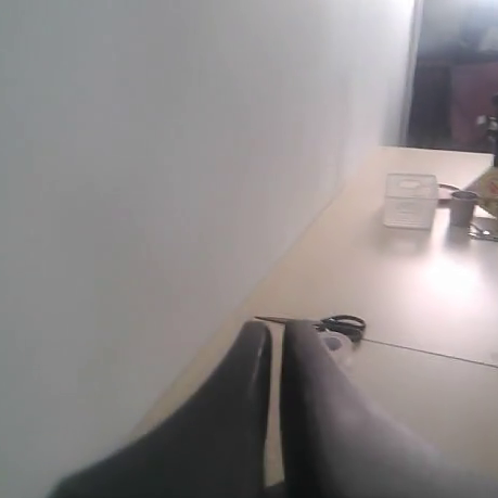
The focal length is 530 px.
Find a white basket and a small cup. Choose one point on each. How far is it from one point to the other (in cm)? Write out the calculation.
White basket: pixel (411, 195), depth ≈ 128.7 cm
Small cup: pixel (462, 203), depth ≈ 129.1 cm
Offset in the image plane ≈ 12.4 cm
Depth offset = 129.1 - 128.7 = 0.4 cm
Total distance = √(offset in the image plane² + depth offset²) = √(12.4² + 0.4²) = 12.4 cm
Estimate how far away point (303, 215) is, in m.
1.226
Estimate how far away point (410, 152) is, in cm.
188.1
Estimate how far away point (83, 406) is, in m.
0.590
